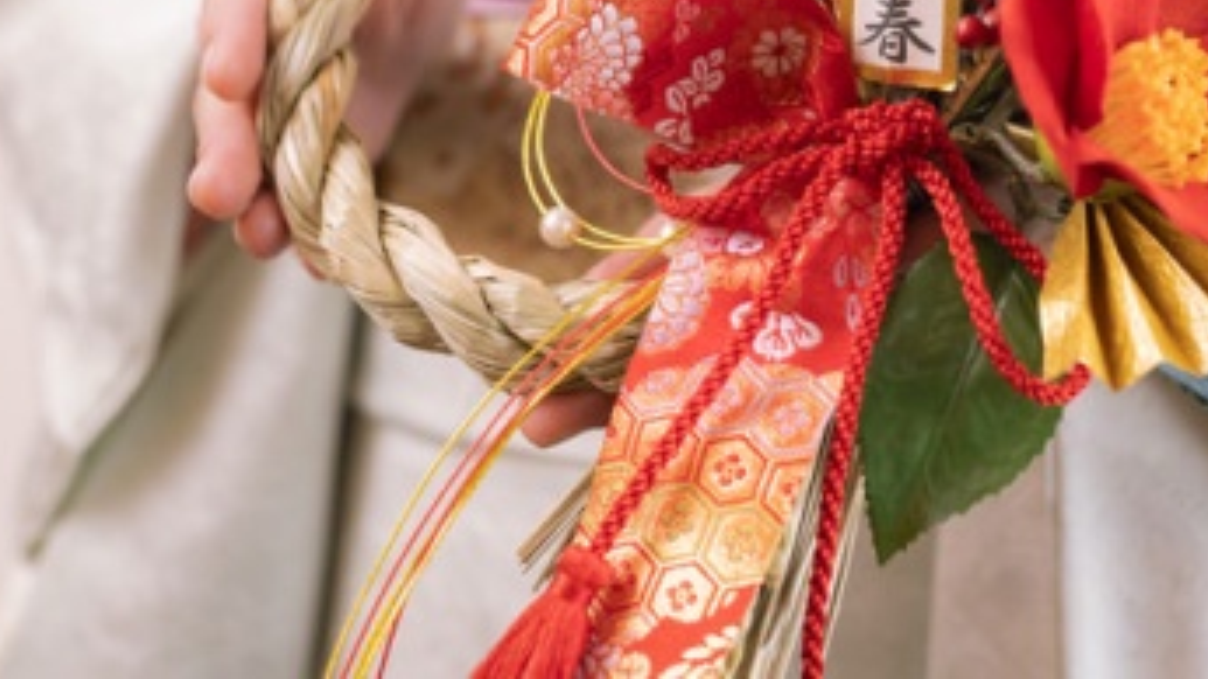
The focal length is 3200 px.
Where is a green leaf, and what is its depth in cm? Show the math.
Pixel: (947, 400)
Opposite edges: (905, 547), (985, 239)
Size in pixels = sqrt((985 - 905)^2 + (547 - 239)^2) = 318 px
Real size ≈ 8.4 cm
Depth = focal length * real size / size in pixels = 3200 * 8.4 / 318 = 84.5 cm
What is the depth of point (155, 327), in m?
1.23
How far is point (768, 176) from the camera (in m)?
0.86
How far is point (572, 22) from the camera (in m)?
0.87
